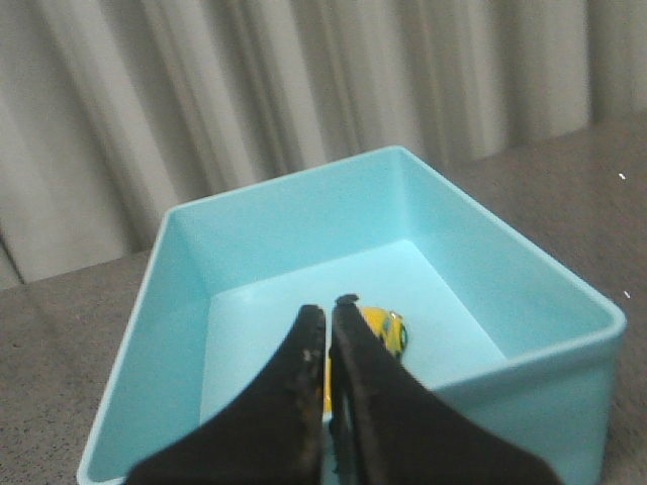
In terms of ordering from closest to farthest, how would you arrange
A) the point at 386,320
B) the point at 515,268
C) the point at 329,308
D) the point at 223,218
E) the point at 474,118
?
the point at 515,268, the point at 386,320, the point at 329,308, the point at 223,218, the point at 474,118

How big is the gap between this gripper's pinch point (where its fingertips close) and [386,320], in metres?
0.260

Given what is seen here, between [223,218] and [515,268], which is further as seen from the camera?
[223,218]

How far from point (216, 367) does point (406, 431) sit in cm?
37.0

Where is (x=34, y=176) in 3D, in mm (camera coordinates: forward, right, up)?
(605, -348, 55)

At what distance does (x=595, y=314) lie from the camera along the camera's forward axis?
23.5cm

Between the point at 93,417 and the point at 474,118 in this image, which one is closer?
the point at 93,417

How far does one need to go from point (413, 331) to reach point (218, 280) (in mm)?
210

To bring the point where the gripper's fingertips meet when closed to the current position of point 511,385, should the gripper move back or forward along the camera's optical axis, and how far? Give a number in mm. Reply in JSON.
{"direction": "forward", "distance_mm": 97}

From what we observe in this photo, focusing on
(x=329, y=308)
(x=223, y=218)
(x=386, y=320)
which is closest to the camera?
(x=386, y=320)

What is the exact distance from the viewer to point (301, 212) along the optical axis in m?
0.491

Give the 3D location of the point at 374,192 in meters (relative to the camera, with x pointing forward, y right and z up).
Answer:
(0.496, 0.050, 0.030)

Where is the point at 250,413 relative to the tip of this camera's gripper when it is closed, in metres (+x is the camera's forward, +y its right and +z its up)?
(-0.049, -0.010, 0.007)

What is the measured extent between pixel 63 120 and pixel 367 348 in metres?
0.615

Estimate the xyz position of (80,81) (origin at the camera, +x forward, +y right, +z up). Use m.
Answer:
(0.611, -0.296, 0.171)

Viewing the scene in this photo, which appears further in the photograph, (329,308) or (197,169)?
(197,169)

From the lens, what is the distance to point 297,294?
1.563 ft

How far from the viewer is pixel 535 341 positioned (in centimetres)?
29.7

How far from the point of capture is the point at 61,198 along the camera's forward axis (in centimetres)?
62.1

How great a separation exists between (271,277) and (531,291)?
0.283m

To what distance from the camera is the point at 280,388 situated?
0.075m

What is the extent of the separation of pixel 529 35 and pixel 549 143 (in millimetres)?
151

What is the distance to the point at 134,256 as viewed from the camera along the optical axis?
2.153ft

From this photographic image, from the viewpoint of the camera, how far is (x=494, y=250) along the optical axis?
0.322 meters

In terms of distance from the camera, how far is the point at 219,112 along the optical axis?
0.628 m

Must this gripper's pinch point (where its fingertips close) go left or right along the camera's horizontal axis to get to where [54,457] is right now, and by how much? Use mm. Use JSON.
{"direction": "left", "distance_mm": 194}

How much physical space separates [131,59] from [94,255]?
0.256m
